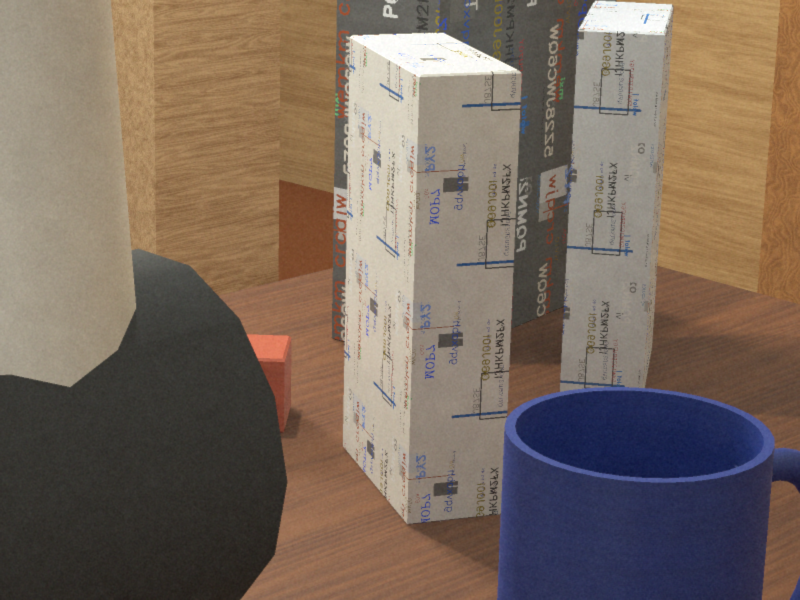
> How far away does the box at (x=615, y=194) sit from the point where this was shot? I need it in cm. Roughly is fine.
approx. 88cm
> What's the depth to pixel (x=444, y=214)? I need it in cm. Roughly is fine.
approx. 74cm
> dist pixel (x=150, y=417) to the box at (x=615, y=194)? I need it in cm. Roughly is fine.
approx. 47cm
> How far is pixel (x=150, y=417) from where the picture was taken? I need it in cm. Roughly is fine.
approx. 44cm
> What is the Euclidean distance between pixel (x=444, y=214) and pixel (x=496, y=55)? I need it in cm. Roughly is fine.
approx. 23cm
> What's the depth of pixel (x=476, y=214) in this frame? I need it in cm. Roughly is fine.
approx. 74cm
